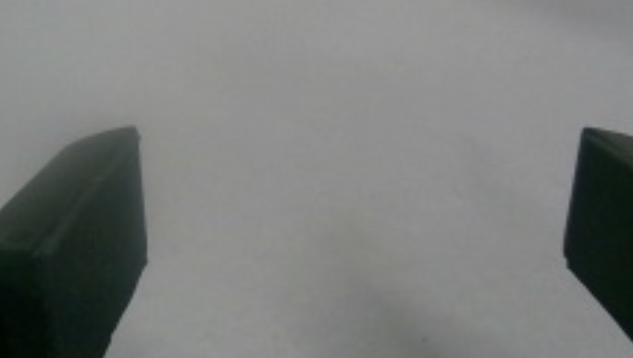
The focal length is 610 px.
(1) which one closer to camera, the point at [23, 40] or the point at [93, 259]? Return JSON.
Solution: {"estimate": "point at [93, 259]"}
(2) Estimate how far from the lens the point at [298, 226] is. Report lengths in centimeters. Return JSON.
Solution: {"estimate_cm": 15.1}
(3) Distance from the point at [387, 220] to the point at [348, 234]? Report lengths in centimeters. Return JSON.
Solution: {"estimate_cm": 1.1}
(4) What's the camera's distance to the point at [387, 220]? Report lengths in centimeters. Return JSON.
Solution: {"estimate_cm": 15.2}
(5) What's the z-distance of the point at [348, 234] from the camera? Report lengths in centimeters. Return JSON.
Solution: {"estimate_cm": 15.0}
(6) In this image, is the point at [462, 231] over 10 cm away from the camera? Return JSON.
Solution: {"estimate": true}
